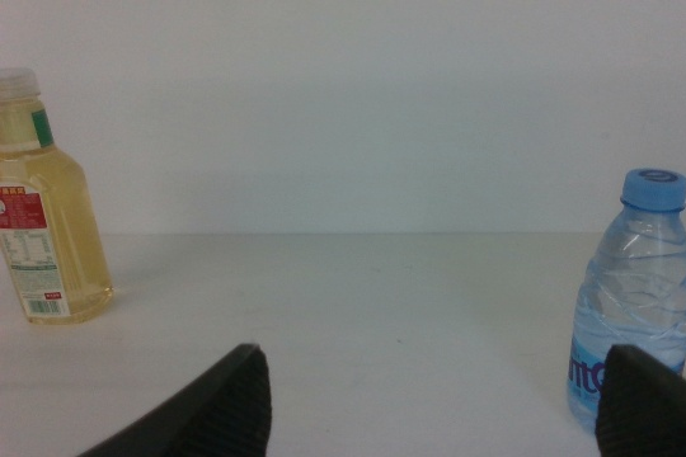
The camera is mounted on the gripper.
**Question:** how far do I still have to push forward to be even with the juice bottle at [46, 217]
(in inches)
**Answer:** Looks like 13in.

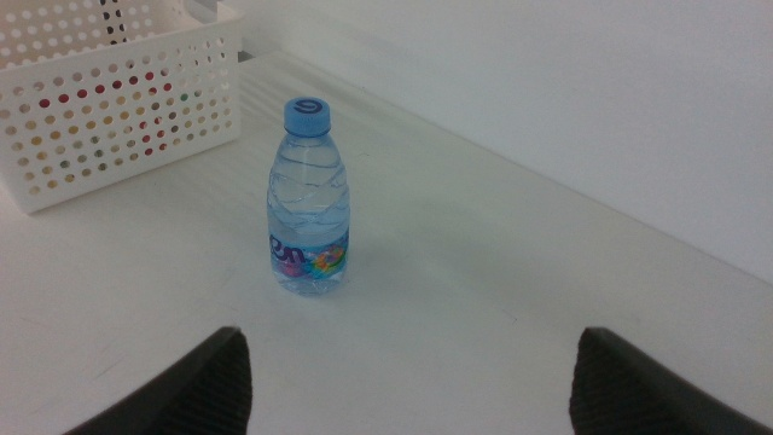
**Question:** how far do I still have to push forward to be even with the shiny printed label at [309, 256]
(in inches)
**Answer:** Looks like 11in.

